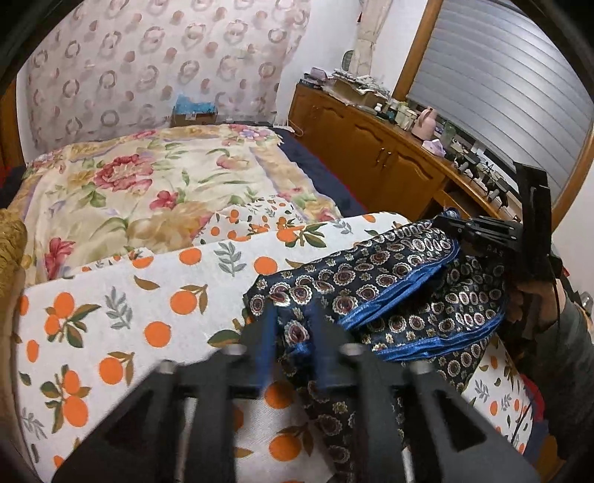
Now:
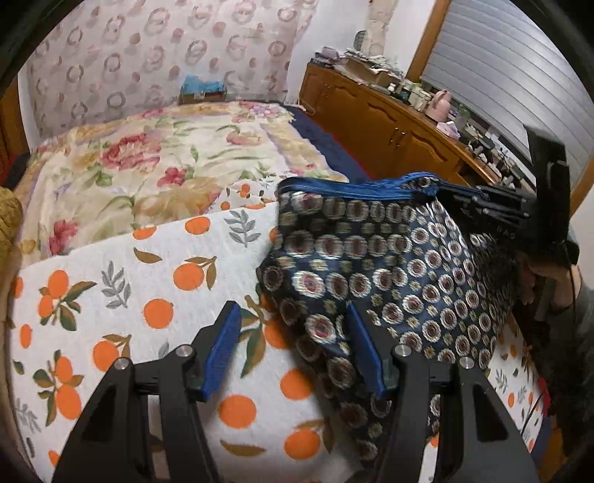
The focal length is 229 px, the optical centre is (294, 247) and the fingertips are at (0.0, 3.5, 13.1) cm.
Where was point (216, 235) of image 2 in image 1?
[207, 266]
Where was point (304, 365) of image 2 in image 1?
[285, 380]
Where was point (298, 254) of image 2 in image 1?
[282, 282]
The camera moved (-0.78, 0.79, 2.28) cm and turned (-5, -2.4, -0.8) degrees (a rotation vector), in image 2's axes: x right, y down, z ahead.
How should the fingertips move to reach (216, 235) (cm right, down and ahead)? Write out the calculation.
In image 1: (207, 266)
Lens distortion: too large to triangulate
Depth: about 16.8 cm
Right of the camera: about -6.0 cm
Down from the camera: about -0.9 cm
From the fingertips = (right, down, depth) - fingertips = (-6.0, -0.9, 16.8) - (0.0, 3.5, 13.1) = (-6.0, -4.4, 3.7) cm
Between the fingers? no
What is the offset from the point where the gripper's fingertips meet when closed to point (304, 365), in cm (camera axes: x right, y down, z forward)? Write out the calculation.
In image 1: (285, 380)
Lens distortion: too large to triangulate
Depth: about 12.7 cm
Right of the camera: about 0.6 cm
Down from the camera: about 7.3 cm
From the fingertips = (right, down, depth) - fingertips = (0.6, 7.3, 12.7) - (0.0, 3.5, 13.1) = (0.6, 3.8, -0.4) cm
Between the fingers? no
